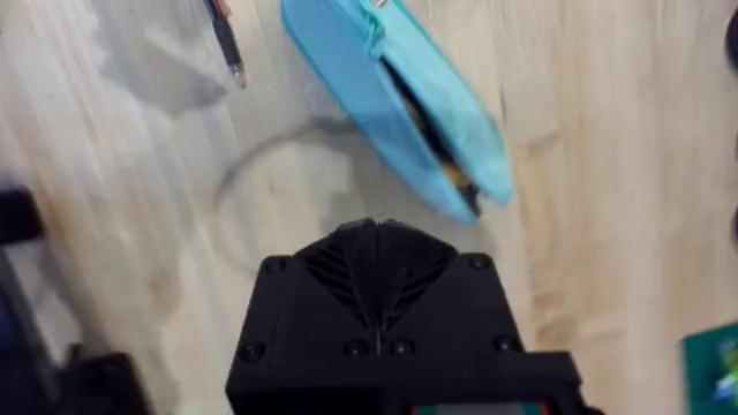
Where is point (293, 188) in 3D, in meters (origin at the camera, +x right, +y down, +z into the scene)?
(-0.071, -0.012, 0.370)

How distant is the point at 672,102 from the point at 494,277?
12.87 inches

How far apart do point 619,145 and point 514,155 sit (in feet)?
0.314

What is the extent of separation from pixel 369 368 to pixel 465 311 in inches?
1.62

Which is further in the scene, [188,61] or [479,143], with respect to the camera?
[188,61]

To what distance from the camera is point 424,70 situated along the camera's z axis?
0.962 ft

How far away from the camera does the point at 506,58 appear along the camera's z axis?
13.94 inches

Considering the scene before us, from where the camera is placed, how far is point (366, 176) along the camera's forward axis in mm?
371

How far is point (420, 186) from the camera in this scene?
33.2cm

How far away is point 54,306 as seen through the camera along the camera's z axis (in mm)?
381

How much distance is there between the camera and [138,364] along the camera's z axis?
0.399 meters

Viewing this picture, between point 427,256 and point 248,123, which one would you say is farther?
point 248,123

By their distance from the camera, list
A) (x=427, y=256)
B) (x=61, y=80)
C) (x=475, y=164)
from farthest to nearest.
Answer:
(x=61, y=80) > (x=475, y=164) > (x=427, y=256)

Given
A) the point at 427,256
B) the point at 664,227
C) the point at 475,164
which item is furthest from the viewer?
the point at 664,227

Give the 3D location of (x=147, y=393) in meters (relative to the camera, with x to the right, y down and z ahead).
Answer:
(-0.219, 0.186, 0.406)

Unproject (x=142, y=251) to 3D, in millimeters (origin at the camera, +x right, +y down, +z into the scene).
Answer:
(-206, 45, 375)

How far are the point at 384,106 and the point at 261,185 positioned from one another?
0.137 m

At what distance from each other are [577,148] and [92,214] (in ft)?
1.406

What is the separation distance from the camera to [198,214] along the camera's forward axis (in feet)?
1.215

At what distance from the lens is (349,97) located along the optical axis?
318 mm

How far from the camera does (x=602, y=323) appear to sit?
1.369 ft

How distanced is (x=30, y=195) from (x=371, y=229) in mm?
342

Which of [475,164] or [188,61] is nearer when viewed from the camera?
[475,164]
